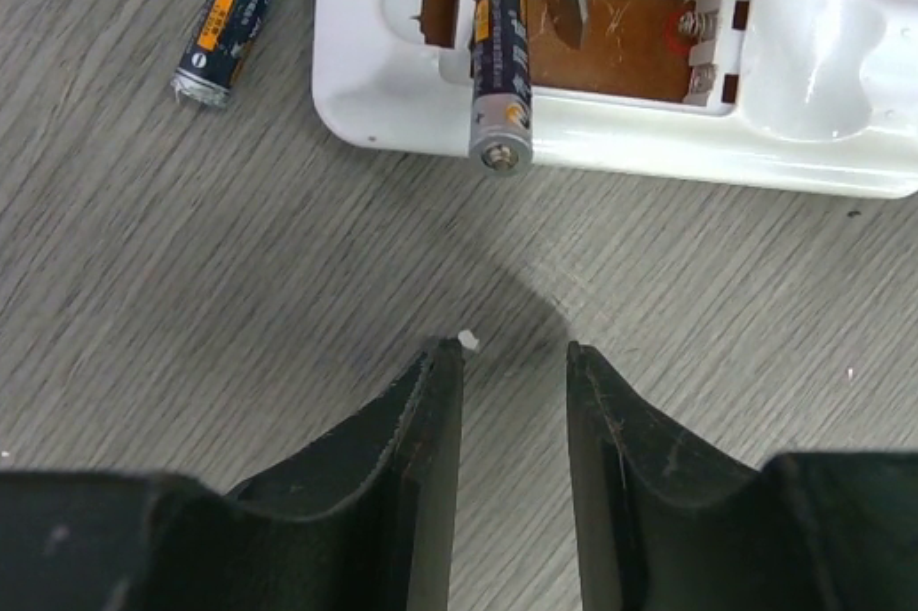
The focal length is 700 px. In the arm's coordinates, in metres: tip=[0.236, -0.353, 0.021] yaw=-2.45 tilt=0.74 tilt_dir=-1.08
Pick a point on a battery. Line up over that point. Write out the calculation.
Battery: at (237, 2)
Going straight down, the gripper lands at: (508, 350)
Gap right in the image ≈ -0.051 m
Gap up in the image ≈ 0.070 m
Image right, in the arm's axes = (cos(yaw), sin(yaw)) = (cos(-2.45), sin(-2.45)) = (-0.770, -0.638)
Image up, in the arm's axes = (-sin(yaw), cos(yaw)) = (0.638, -0.770)
Move = gap right × image right + gap up × image up = -0.051 × (-0.770, -0.638) + 0.070 × (0.638, -0.770) = (0.084, -0.021) m
Goal = tip + move = (0.236, -0.353) + (0.084, -0.021) = (0.320, -0.374) m
Distance to move = √(0.084² + (-0.021)²) = 0.087 m
Lined up before the move (within 0.02 m)? 0.087 ≥ 0.02, so no
